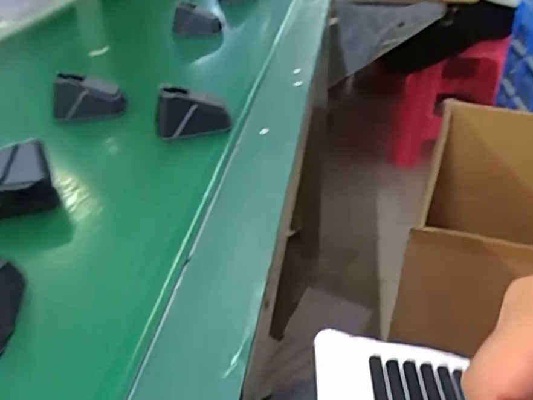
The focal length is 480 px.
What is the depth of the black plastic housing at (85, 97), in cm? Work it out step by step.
Edges: (52, 97), (125, 97)
Real size ≈ 7.2 cm
Size in the image = 125 - 52 = 73 px
Depth = focal length * real size / size in the image = 480 * 7.2 / 73 = 47.3 cm
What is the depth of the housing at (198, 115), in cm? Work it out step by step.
Edges: (155, 116), (230, 116)
Real size ≈ 6.9 cm
Size in the image = 230 - 155 = 75 px
Depth = focal length * real size / size in the image = 480 * 6.9 / 75 = 44.2 cm
